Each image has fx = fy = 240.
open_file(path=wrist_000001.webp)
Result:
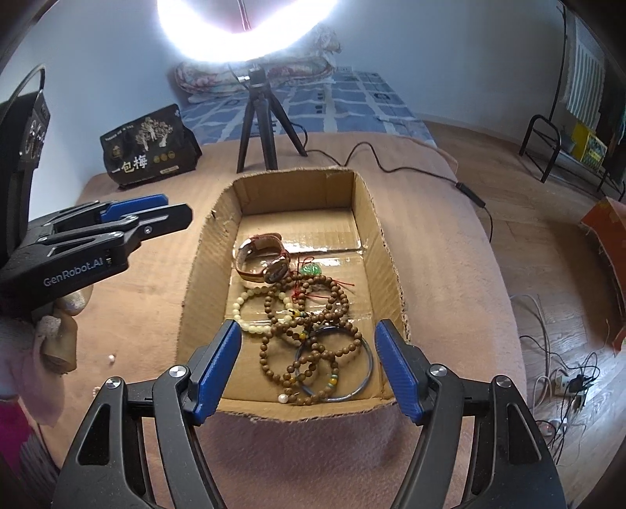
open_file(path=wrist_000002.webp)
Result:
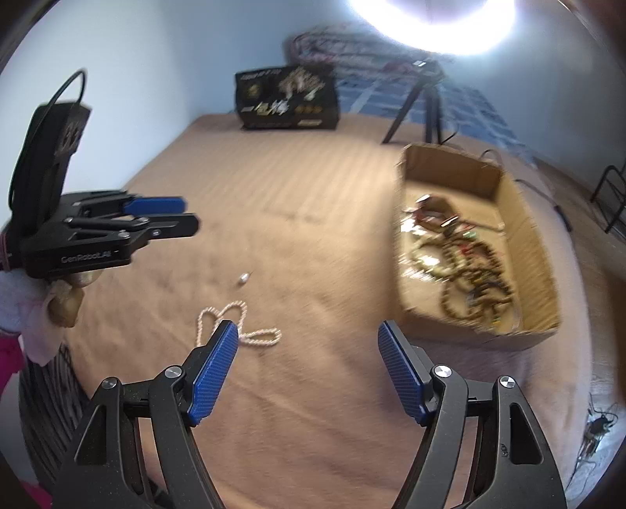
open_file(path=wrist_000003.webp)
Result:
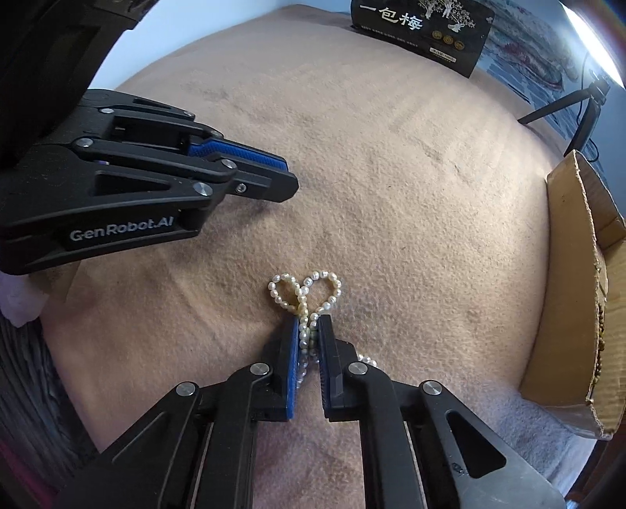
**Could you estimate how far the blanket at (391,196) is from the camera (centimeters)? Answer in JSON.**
{"answer_cm": 14.7}

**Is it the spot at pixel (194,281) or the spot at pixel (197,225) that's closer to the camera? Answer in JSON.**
{"answer": "spot at pixel (197,225)"}

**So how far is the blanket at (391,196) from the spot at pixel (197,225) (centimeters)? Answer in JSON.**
{"answer_cm": 12.0}

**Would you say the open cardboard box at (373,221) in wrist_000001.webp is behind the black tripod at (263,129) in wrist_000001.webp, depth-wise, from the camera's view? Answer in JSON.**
{"answer": false}

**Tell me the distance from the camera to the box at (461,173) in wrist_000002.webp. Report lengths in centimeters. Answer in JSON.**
{"answer_cm": 29.0}

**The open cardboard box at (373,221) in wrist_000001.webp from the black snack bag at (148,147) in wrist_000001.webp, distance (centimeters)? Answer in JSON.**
{"answer_cm": 47.7}

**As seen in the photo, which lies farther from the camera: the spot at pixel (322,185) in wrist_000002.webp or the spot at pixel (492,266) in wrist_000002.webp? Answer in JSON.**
{"answer": "spot at pixel (322,185) in wrist_000002.webp"}

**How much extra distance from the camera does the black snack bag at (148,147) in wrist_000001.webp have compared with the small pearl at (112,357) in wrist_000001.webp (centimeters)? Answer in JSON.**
{"answer_cm": 17.8}

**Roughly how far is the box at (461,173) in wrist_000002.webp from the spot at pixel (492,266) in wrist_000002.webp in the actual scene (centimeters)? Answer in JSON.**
{"answer_cm": 15.5}

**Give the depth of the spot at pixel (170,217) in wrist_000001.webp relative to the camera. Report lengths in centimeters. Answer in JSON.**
{"answer_cm": 13.9}

